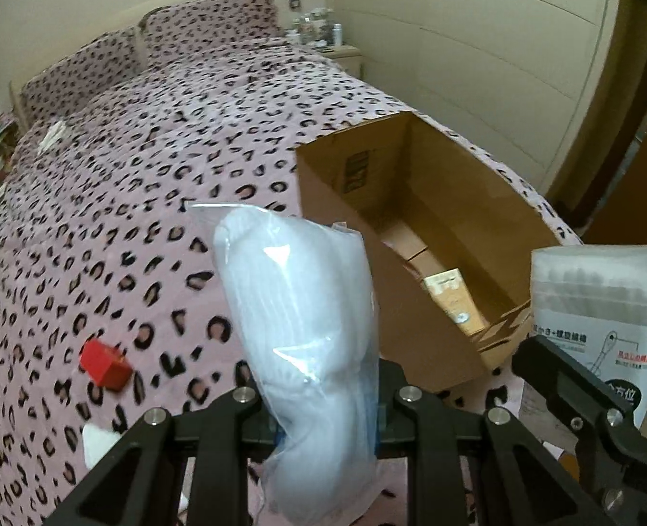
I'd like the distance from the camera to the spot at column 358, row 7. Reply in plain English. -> The spot at column 358, row 7 sits about 1.210 m away.
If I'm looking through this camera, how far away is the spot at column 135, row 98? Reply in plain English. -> 0.836 m or so.
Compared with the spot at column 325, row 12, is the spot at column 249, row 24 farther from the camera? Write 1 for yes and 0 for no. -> 0
